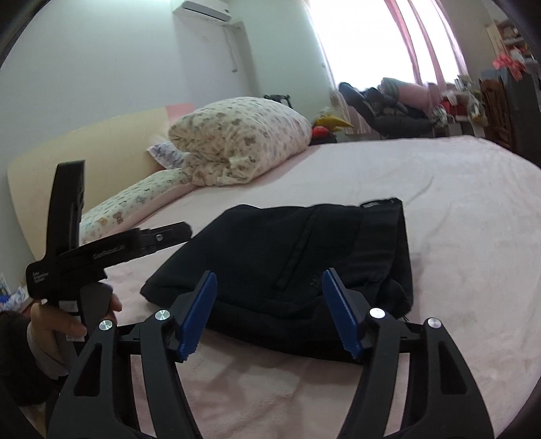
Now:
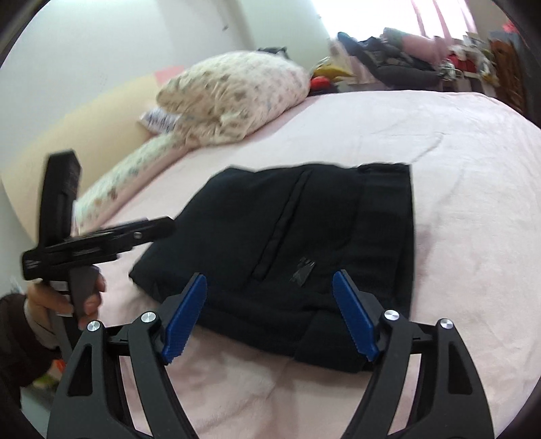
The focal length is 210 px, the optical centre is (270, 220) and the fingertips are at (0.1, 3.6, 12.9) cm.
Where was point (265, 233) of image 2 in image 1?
[283, 254]
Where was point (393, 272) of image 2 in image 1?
[385, 276]
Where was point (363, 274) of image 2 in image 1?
[362, 283]
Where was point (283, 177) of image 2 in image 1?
[297, 210]
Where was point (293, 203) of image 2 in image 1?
[308, 230]
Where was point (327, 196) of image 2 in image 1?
[337, 225]
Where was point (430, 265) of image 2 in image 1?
[423, 283]
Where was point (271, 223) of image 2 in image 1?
[289, 246]
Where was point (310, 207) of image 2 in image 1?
[323, 233]
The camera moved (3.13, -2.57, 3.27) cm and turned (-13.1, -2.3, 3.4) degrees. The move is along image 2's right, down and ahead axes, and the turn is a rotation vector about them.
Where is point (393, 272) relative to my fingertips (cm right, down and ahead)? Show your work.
Same point in image 1: (385, 276)
Lens distortion: too large to triangulate
Estimated depth ≈ 13.3 cm
Right of the camera ≈ 9.1 cm
Down from the camera ≈ 3.8 cm
Offset = (right, down, depth) − fingertips = (9.1, 3.8, 13.3) − (0.1, 3.6, 12.9) = (9.0, 0.2, 0.4) cm
Between the fingers? no
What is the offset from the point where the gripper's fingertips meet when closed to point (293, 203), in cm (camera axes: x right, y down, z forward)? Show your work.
Same point in image 1: (308, 230)
Lens distortion: small
With the camera's turn undone = (308, 230) rotated by (13.1, 2.3, -3.4) degrees = (317, 179)
Parallax in x = 317 − 293 = 24 px
Pixels from centre = 317 − 270 = 47 px
Depth = (focal length × move right − pixels from centre × move ahead) ÷ parallax = (210 × 3.13 − 47 × 3.27) ÷ 24 = (657.3 − 153.69) ÷ 24 = 503.61 ÷ 24 = 21.0 cm
Right of the camera = (x − centre x) × depth ÷ focal length = (293 − 270) × 21.0 ÷ 210 = 2.3 cm
Down from the camera = (y − centre y) × depth ÷ focal length = (203 − 220) × 21.0 ÷ 210 = -1.7 cm
Offset = (right, down, depth) − fingertips = (2.3, -1.7, 21.0) − (0.1, 3.6, 12.9) = (2.2, -5.3, 8.1) cm
Between the fingers? no
